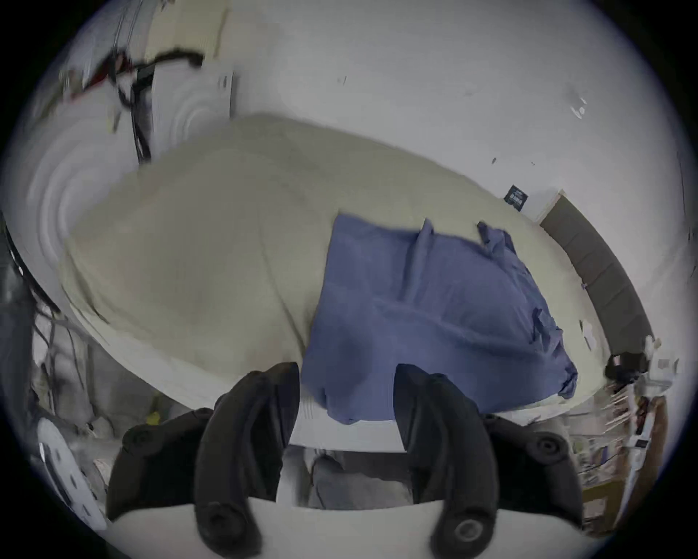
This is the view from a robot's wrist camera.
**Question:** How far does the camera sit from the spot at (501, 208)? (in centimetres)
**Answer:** It's about 82.4 cm away.

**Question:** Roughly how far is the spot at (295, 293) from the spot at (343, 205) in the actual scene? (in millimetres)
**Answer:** Around 223 mm.

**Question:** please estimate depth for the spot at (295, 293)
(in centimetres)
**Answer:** It's roughly 26.0 cm from the lens.

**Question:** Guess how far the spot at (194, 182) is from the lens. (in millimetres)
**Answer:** Estimated at 345 mm.

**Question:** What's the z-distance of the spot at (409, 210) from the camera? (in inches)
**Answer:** I'd estimate 17.9 in.

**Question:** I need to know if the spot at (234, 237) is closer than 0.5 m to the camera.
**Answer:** yes

